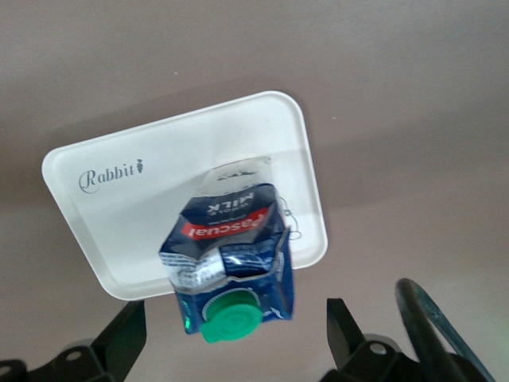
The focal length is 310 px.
offset from gripper axis to the green cap at (x=229, y=320): 4 millimeters to the left / 8 millimeters down.
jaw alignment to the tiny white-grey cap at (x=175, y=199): No tiny white-grey cap in view.
